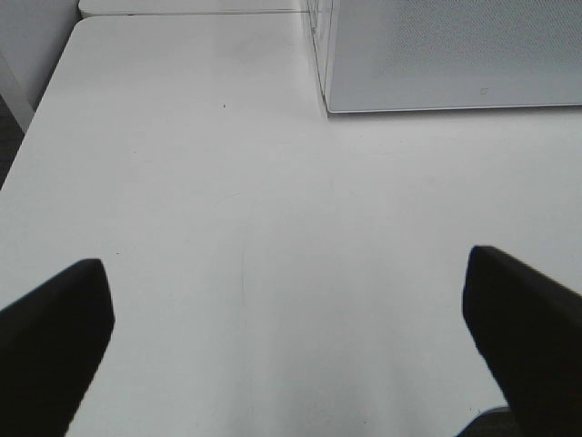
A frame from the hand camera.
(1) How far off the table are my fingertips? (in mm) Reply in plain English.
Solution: To bring its tips level with the table, the hand must descend 241 mm.
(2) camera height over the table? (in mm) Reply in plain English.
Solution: The camera is 354 mm above the table.
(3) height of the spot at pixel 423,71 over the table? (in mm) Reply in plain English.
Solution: Measured up from the table, the spot at pixel 423,71 is at 66 mm.
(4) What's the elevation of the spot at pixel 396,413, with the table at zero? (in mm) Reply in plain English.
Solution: Measured up from the table, the spot at pixel 396,413 is at 0 mm.
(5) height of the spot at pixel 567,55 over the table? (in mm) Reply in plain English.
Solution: Relative to the table, the height of the spot at pixel 567,55 is 80 mm.
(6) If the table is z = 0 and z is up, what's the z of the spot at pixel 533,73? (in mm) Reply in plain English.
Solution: Relative to the table, the height of the spot at pixel 533,73 is 58 mm.
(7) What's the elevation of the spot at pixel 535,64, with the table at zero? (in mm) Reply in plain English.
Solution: Measured up from the table, the spot at pixel 535,64 is at 70 mm.
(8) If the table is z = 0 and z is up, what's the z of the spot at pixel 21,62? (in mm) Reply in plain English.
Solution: Measured up from the table, the spot at pixel 21,62 is at 37 mm.
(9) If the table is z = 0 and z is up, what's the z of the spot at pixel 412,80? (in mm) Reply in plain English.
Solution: Relative to the table, the height of the spot at pixel 412,80 is 55 mm.
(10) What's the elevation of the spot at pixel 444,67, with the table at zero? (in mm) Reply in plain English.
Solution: Relative to the table, the height of the spot at pixel 444,67 is 71 mm.
